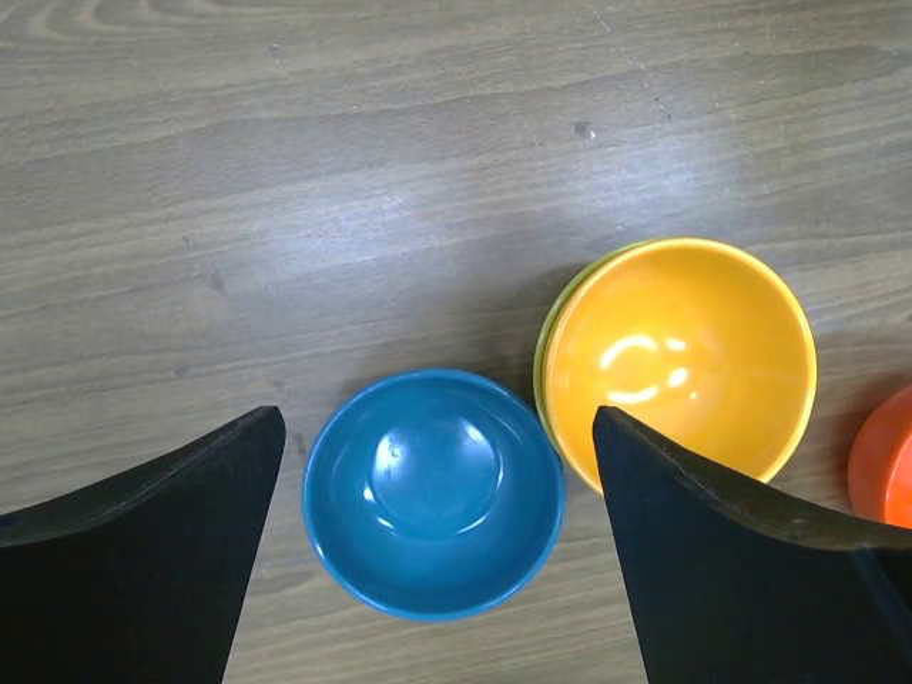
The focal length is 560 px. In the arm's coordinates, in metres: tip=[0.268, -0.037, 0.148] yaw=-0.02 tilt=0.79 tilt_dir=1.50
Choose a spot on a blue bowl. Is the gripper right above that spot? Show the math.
Blue bowl: at (432, 492)
Going straight down, the gripper lands at: (433, 375)
Error right in the picture ≈ -0.001 m
Error up in the picture ≈ -0.066 m
Picture right, in the arm's axes = (cos(yaw), sin(yaw)) = (cos(-0.02), sin(-0.02)) = (1.000, -0.020)
Picture up, in the arm's axes = (-sin(yaw), cos(yaw)) = (0.020, 1.000)
Move = error right × picture right + error up × picture up = -0.001 × (1.000, -0.020) + (-0.066) × (0.020, 1.000) = (-0.002, -0.066) m
Target = tip + move = (0.268, -0.037) + (-0.002, -0.066) = (0.266, -0.103) m
Distance to move = √((-0.002)² + (-0.066)²) = 0.066 m
Lined up (within 0.02 m)? 0.066 ≥ 0.02, so no
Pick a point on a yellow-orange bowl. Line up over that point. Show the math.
Yellow-orange bowl: at (681, 334)
Going straight down, the gripper lands at: (433, 375)
Error right in the picture ≈ 0.113 m
Error up in the picture ≈ 0.016 m
Picture right, in the arm's axes = (cos(yaw), sin(yaw)) = (cos(-0.02), sin(-0.02)) = (1.000, -0.020)
Picture up, in the arm's axes = (-sin(yaw), cos(yaw)) = (0.020, 1.000)
Move = error right × picture right + error up × picture up = 0.113 × (1.000, -0.020) + 0.016 × (0.020, 1.000) = (0.113, 0.014) m
Target = tip + move = (0.268, -0.037) + (0.113, 0.014) = (0.381, -0.023) m
Distance to move = √(0.113² + 0.014²) = 0.114 m
Lined up to begin with (within 0.02 m)? 0.114 ≥ 0.02, so no
